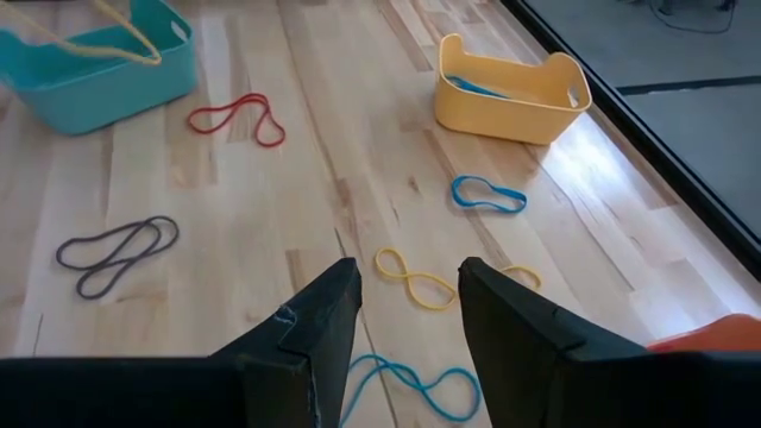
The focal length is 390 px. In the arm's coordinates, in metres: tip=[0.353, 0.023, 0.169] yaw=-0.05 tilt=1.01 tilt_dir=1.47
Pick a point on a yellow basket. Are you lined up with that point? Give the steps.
Yellow basket: pixel (545, 89)
Going straight down, the gripper lands at: (372, 404)
Gap right in the image ≈ 0.195 m
Gap up in the image ≈ 0.333 m
Image right, in the arm's axes = (cos(yaw), sin(yaw)) = (cos(-0.05), sin(-0.05)) = (0.999, -0.050)
Image up, in the arm's axes = (-sin(yaw), cos(yaw)) = (0.050, 0.999)
Move = gap right × image right + gap up × image up = 0.195 × (0.999, -0.050) + 0.333 × (0.050, 0.999) = (0.211, 0.323) m
Target = tip + move = (0.353, 0.023) + (0.211, 0.323) = (0.564, 0.346) m
Distance to move = √(0.211² + 0.323²) = 0.386 m
Lined up (within 0.02 m)? 0.386 ≥ 0.02, so no
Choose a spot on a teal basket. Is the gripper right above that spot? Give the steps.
Teal basket: pixel (80, 90)
Going straight down, the gripper lands at: (372, 404)
Gap right in the image ≈ -0.252 m
Gap up in the image ≈ 0.220 m
Image right, in the arm's axes = (cos(yaw), sin(yaw)) = (cos(-0.05), sin(-0.05)) = (0.999, -0.050)
Image up, in the arm's axes = (-sin(yaw), cos(yaw)) = (0.050, 0.999)
Move = gap right × image right + gap up × image up = -0.252 × (0.999, -0.050) + 0.220 × (0.050, 0.999) = (-0.241, 0.232) m
Target = tip + move = (0.353, 0.023) + (-0.241, 0.232) = (0.112, 0.255) m
Distance to move = √((-0.241)² + 0.232²) = 0.335 m
Lined up (within 0.02 m)? 0.335 ≥ 0.02, so no
